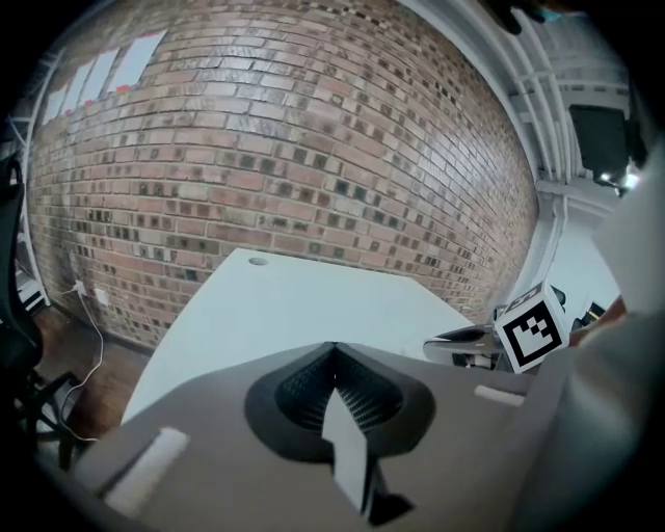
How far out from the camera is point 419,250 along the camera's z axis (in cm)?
73.9

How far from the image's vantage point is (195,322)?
0.183 meters

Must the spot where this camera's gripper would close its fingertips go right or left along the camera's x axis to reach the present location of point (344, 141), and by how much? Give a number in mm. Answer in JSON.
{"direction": "right", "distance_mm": 38}

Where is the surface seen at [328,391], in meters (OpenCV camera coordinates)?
(-0.002, 0.087, 0.091)

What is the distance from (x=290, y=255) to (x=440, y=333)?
0.536 m

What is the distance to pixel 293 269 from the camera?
0.469m

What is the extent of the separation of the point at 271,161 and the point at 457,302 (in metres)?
1.553

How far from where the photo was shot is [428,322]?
379mm

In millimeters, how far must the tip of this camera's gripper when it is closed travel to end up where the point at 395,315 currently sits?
318

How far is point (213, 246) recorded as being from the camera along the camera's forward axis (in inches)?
18.78

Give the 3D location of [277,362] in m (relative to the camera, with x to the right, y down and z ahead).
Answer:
(-0.028, 0.051, 0.072)

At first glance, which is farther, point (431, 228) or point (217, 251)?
point (431, 228)

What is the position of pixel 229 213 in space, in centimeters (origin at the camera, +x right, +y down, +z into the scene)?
(-34.1, -17.3, 45.5)

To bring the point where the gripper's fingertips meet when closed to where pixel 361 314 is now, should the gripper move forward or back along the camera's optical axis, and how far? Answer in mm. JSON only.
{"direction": "forward", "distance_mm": 233}

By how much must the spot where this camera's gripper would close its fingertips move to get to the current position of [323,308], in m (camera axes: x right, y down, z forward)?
(-0.024, 0.039, 0.218)

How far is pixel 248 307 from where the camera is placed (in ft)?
0.849

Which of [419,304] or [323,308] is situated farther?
[419,304]

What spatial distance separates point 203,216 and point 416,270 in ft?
3.207

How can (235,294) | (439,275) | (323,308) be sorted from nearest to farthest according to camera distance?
(235,294), (323,308), (439,275)

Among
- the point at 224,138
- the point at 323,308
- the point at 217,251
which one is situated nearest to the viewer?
the point at 323,308

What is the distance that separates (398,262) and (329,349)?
2.349 ft

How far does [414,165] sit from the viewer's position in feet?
1.834

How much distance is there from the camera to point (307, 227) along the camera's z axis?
0.549m

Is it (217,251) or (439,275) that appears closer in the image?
(217,251)

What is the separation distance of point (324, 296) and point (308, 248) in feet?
0.857

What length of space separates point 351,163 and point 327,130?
143 mm

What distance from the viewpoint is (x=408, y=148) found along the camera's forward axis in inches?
20.59
